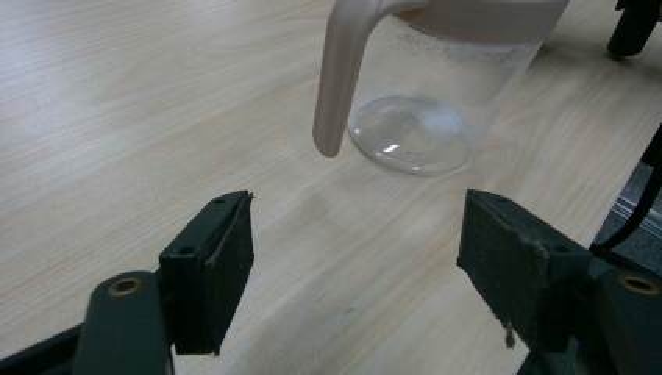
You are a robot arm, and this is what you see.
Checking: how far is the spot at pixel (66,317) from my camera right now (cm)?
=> The depth is 11.8 centimeters.
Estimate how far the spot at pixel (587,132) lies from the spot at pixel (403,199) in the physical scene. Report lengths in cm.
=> About 15.3 centimeters.
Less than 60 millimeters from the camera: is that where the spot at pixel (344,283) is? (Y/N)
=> N
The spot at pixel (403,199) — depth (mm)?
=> 170 millimeters from the camera.
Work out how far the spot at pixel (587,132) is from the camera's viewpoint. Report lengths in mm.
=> Roughly 225 millimeters.
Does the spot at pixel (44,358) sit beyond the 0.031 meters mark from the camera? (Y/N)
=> Y
